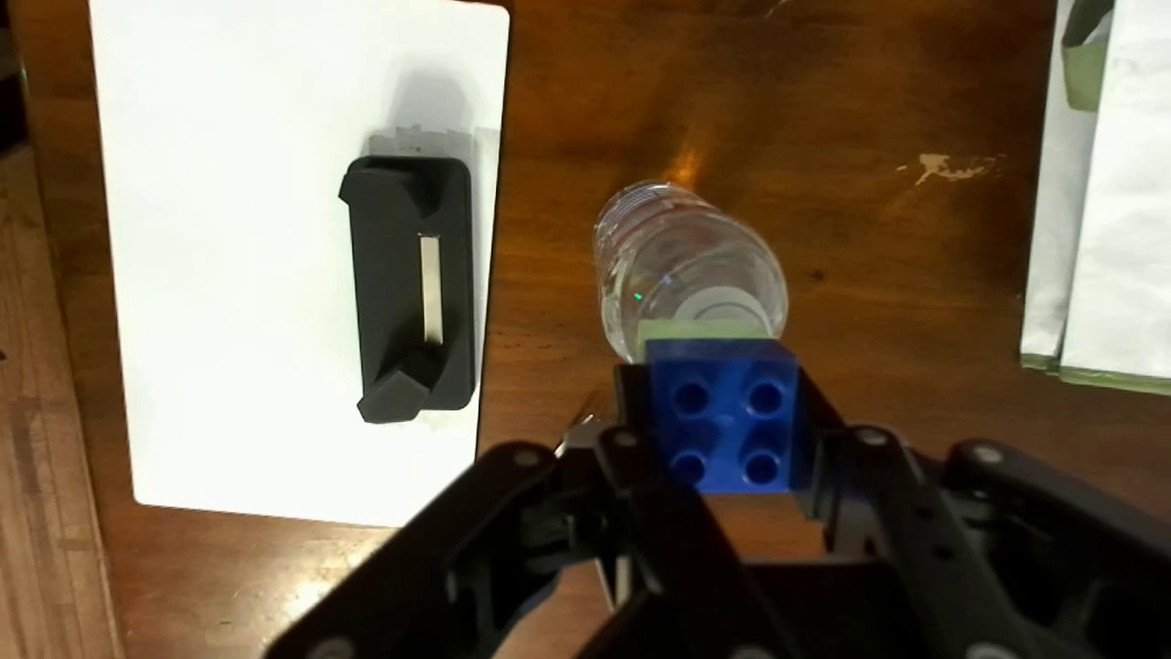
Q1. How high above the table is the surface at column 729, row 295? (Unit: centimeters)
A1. The surface at column 729, row 295 is 18.2 cm above the table.

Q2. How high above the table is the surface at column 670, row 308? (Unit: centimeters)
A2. Measured up from the table, the surface at column 670, row 308 is at 17.9 cm.

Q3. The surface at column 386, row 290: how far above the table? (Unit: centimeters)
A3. The surface at column 386, row 290 is 2.0 cm above the table.

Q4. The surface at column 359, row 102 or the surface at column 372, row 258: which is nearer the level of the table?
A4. Of the surface at column 359, row 102 and the surface at column 372, row 258, the surface at column 359, row 102 is lower.

